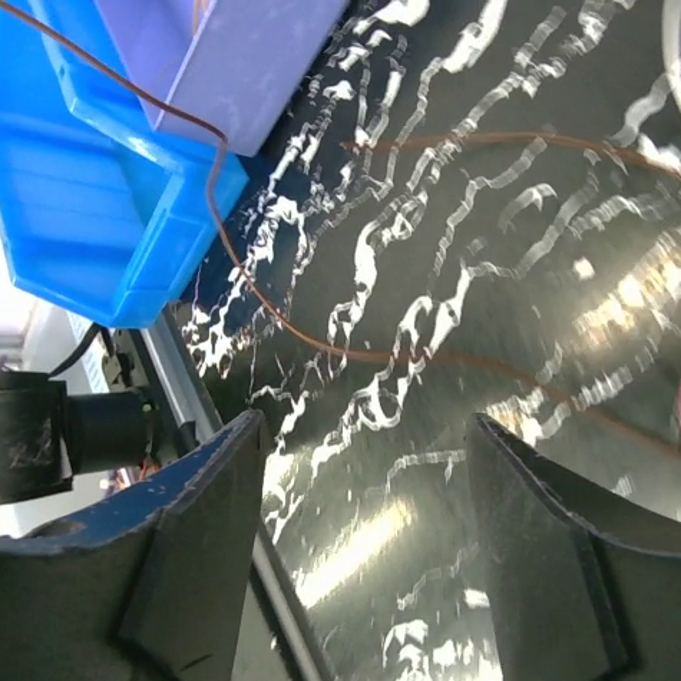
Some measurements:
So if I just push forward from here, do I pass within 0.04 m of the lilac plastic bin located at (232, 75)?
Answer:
No
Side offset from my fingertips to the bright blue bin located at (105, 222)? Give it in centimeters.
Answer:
Left: 21.4 cm
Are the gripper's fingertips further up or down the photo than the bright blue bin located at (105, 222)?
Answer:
Down
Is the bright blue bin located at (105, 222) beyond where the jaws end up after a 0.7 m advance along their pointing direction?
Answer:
No
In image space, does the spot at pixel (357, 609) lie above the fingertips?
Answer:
No
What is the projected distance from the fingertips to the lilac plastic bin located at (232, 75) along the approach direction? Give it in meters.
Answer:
0.240 m
